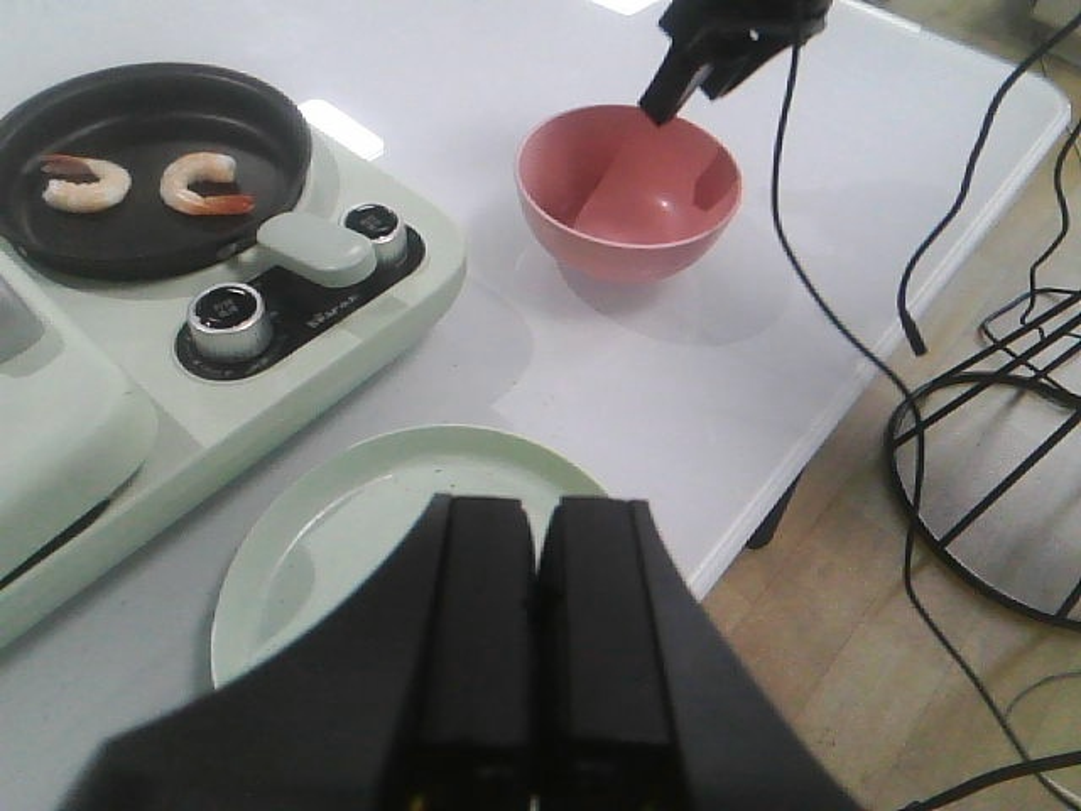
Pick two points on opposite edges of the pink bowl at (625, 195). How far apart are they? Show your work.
Real span ≈ 12.8 cm
Edges: (517, 165), (726, 221)
Span in pixels = √((726 - 517)² + (221 - 165)²) = 216 px
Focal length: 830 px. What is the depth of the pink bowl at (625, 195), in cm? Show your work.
Depth = focal length · real span / span in pixels = 830 · 12.8 / 216 = 49.2 cm
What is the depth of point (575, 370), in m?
0.468
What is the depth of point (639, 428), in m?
0.445
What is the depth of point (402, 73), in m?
0.646
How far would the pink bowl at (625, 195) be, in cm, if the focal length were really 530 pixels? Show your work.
Depth = focal length · real span / span in pixels = 530 · 12.8 / 216 = 31.4 cm
